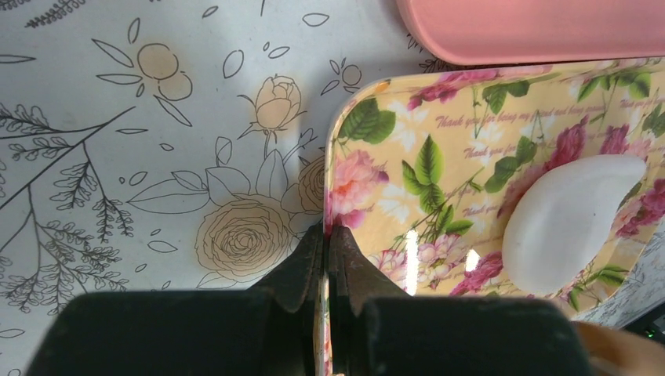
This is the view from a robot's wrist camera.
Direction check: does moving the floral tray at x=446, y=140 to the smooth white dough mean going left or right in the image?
Right.
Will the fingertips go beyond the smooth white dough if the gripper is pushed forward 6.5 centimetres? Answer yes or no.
Yes.
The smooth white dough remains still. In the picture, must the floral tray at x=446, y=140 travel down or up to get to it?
Down.
